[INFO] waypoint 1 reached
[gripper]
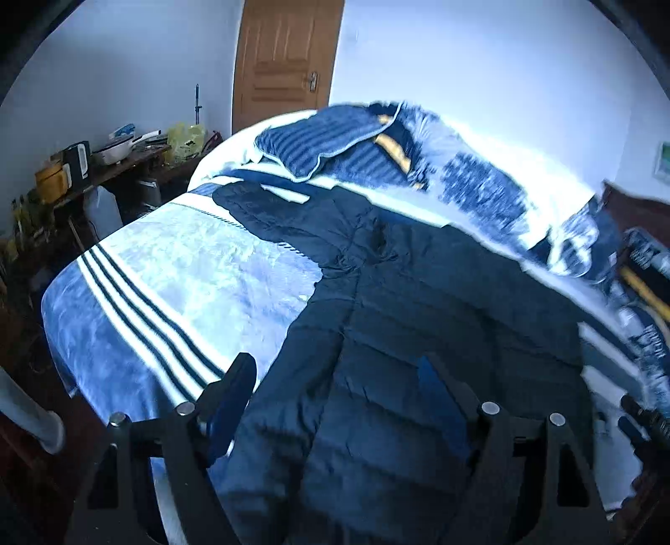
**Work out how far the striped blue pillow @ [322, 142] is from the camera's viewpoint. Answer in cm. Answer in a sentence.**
Its depth is about 74.6 cm.

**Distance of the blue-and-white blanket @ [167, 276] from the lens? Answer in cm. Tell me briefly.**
Roughly 37.0 cm from the viewpoint.

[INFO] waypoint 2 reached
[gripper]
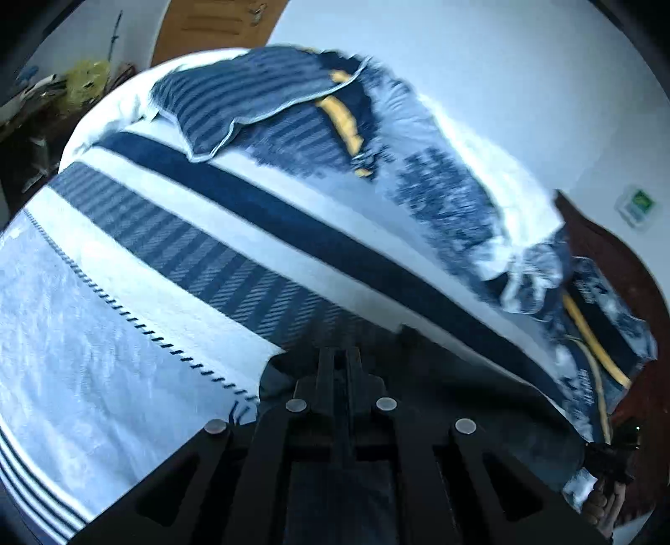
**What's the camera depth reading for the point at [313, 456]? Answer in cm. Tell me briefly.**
About 6.5 cm.

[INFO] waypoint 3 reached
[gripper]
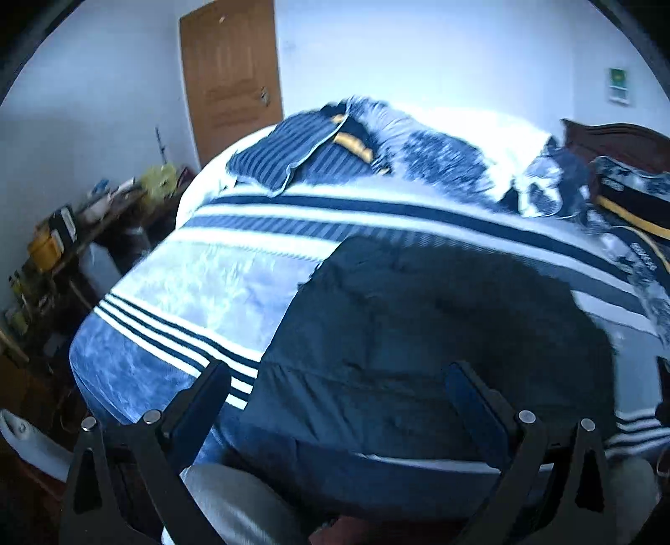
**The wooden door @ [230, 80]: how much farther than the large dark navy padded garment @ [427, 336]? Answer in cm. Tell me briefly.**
Something like 125.5 cm.

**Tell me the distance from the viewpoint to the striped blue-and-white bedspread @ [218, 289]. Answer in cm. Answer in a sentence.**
The striped blue-and-white bedspread @ [218, 289] sits about 45.9 cm away.

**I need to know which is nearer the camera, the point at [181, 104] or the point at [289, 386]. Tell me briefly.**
the point at [289, 386]

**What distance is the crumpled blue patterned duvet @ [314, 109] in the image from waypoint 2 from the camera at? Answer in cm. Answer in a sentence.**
That's 50.8 cm.

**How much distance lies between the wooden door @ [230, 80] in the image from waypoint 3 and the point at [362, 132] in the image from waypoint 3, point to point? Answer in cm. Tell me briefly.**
About 168.0 cm, straight-line.

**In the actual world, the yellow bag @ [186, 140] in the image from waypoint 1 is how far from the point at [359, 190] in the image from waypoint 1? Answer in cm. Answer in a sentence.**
My estimate is 119.0 cm.

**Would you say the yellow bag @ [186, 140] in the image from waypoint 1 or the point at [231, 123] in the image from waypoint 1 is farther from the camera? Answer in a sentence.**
The point at [231, 123] in the image from waypoint 1 sits farther back.

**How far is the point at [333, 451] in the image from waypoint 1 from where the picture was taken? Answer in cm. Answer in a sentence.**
The point at [333, 451] in the image from waypoint 1 sits about 21.3 cm away.

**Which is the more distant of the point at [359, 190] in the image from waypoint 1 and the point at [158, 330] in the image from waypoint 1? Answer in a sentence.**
I'd go with the point at [359, 190] in the image from waypoint 1.

